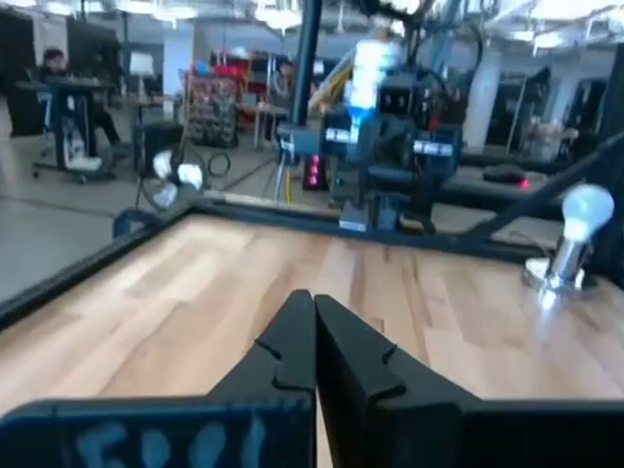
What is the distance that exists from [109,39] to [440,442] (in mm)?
4165

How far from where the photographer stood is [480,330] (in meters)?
0.384

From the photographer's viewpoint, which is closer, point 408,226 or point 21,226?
point 408,226

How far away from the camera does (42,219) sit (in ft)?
7.177

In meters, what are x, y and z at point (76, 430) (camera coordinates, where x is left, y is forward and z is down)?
(0.020, 0.034, 0.017)

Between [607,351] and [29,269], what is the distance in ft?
6.659

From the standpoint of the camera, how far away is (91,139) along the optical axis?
326.7 centimetres

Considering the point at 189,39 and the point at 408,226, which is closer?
the point at 408,226

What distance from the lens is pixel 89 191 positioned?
2.591 metres

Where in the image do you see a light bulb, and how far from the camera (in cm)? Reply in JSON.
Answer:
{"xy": [581, 215], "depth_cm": 55.1}

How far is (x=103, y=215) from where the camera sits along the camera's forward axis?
2335mm

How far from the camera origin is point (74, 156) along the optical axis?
3.194 meters

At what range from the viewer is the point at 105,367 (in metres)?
0.282

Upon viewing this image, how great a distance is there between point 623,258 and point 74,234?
7.292 feet

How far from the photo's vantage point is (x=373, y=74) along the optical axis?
54.4cm

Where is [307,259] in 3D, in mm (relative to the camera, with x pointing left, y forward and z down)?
(6, 463, 28)

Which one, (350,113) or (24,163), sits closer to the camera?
(350,113)

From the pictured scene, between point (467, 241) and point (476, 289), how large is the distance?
115 mm
